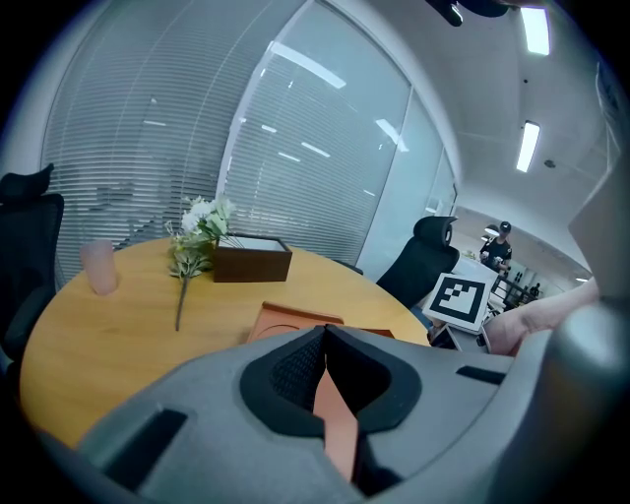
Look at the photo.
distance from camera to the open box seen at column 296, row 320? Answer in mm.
213 millimetres.
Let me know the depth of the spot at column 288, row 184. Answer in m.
0.729 metres.
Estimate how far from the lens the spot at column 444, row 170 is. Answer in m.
1.701 metres.
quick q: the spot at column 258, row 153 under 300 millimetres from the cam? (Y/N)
N.
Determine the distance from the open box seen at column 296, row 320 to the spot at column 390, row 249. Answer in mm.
1604 millimetres.
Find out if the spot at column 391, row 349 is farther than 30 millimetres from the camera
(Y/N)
Y.
